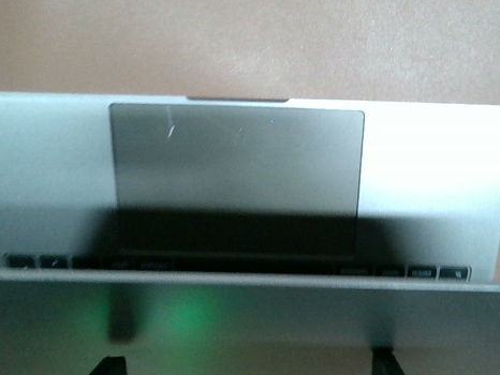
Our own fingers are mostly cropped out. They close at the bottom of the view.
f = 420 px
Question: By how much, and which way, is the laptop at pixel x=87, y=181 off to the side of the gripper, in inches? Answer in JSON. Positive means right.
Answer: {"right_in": -3.8}

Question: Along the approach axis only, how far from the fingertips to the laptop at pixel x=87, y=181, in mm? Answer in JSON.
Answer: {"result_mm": 75}

